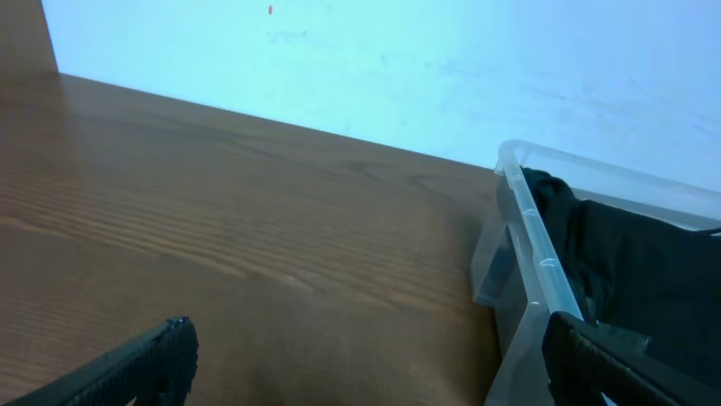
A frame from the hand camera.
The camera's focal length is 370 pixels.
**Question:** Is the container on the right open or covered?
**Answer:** It is open at the top.

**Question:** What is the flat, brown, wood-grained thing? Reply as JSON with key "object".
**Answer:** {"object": "wooden table"}

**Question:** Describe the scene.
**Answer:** A brown wood-grain surface sits against a pale, bluish-white wall. On the right is a translucent plastic bin with dark fabric-like material inside. Two dark gripper fingers reach in from the bottom corners.

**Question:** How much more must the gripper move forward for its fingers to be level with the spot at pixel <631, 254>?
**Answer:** ~4.6 inches

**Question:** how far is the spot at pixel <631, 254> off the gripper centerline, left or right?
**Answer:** right by 6.5 inches

